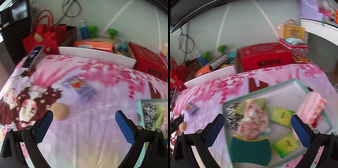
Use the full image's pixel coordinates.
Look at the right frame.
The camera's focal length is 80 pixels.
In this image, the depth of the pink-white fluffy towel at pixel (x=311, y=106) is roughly 0.15 m.
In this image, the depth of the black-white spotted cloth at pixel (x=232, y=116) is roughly 0.20 m.
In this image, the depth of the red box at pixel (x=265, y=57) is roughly 0.46 m.
